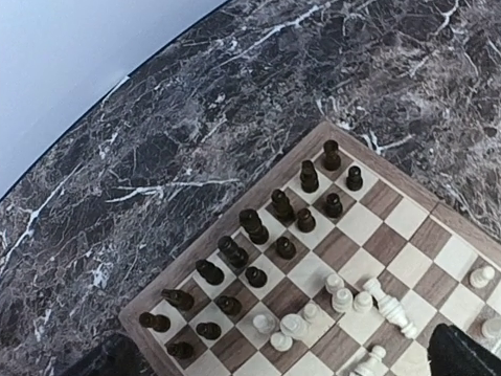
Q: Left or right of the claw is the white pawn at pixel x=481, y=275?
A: right
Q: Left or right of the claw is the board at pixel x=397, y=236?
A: right
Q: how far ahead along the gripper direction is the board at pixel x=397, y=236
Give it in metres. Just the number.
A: 0.182
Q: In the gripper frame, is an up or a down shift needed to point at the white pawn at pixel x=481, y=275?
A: down
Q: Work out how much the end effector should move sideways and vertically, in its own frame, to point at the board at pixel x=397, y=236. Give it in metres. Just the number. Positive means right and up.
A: [0.101, -0.089]
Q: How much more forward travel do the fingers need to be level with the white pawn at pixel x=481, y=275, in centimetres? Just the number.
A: 12.3
